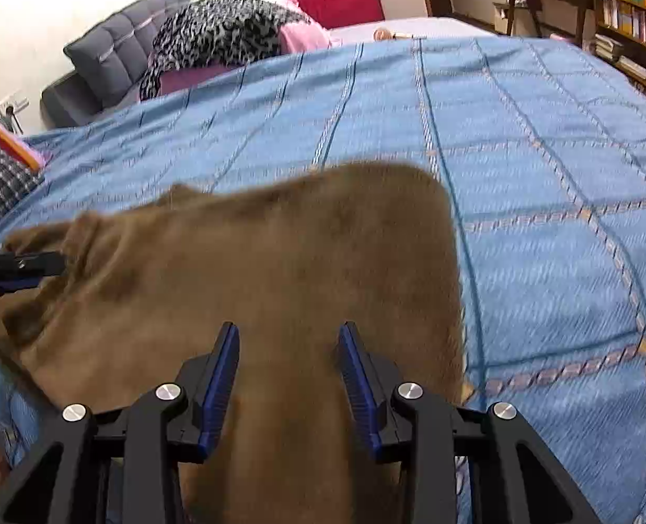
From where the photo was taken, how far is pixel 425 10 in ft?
8.904

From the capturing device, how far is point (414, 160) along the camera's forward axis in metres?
0.314

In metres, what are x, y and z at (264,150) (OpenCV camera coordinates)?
(-0.076, -0.150, 0.408)

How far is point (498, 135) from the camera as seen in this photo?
31.3cm

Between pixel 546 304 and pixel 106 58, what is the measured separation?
1739 millimetres

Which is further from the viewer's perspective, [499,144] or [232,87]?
[232,87]

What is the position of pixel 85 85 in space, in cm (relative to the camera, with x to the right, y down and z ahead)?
(-112.4, -86.5, 106.9)

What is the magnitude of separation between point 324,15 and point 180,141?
3075 millimetres

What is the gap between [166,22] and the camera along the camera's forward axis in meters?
1.163

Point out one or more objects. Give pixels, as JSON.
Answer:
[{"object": "pants", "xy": [264, 284]}]

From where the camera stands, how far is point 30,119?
86.1 centimetres

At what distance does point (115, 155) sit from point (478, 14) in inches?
203.58

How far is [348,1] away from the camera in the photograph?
8.067 ft

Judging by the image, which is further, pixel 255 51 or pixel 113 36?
pixel 113 36

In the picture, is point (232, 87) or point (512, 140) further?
point (232, 87)

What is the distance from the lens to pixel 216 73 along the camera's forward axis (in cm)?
94.8

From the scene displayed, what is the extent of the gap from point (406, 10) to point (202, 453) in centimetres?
395.4

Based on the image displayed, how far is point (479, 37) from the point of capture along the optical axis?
530 mm
